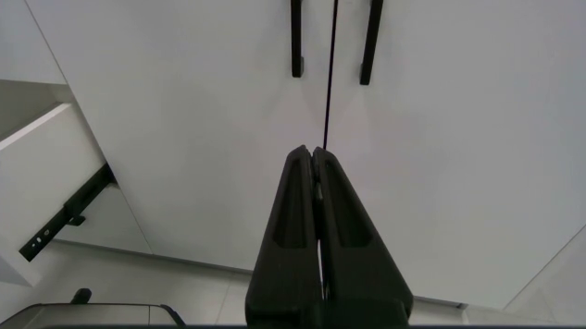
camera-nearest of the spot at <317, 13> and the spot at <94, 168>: The spot at <317, 13>.
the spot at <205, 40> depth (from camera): 366 millimeters.
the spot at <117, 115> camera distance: 467 millimeters.
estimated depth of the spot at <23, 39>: 410 millimeters.
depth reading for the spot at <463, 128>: 381 millimeters.
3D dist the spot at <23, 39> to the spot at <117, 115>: 148 millimeters.
